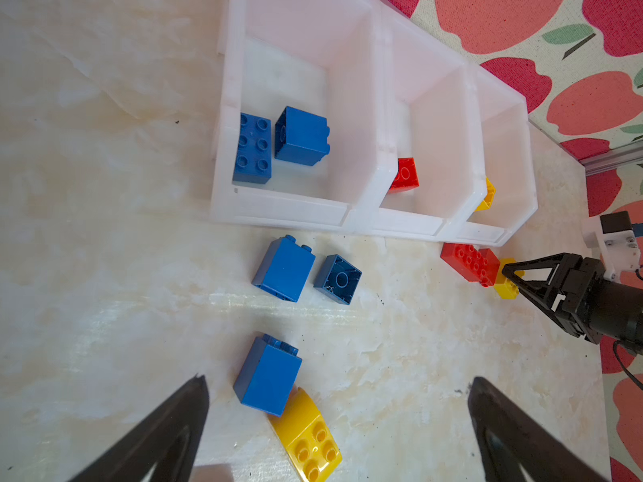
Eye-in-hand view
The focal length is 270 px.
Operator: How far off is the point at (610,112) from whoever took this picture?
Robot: 19.2 in
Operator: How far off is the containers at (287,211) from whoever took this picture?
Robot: 8.2 in
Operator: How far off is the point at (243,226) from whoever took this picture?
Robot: 9.0 in
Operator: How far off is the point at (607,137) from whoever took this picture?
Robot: 21.6 in
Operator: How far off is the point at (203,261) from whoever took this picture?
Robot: 8.4 in
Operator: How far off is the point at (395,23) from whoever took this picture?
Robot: 9.0 in
